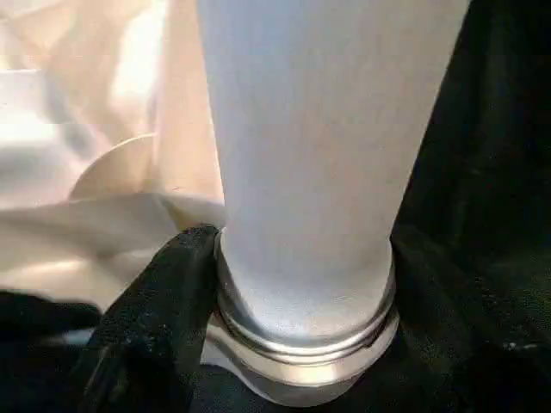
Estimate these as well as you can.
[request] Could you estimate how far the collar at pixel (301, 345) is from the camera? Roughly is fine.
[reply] 8 cm
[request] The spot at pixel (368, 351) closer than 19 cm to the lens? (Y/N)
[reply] Y
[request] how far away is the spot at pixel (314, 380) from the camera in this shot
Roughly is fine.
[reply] 8 cm
